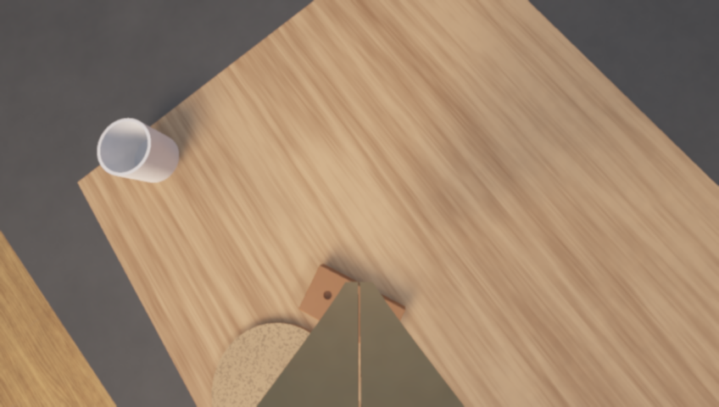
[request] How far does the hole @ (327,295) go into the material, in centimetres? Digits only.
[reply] 0.3
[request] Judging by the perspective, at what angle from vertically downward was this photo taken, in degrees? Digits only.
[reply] 11
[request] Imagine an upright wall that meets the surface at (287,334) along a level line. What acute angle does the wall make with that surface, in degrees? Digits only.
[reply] 90
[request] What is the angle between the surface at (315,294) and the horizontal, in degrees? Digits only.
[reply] 0
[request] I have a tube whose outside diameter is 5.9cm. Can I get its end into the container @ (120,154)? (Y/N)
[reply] N
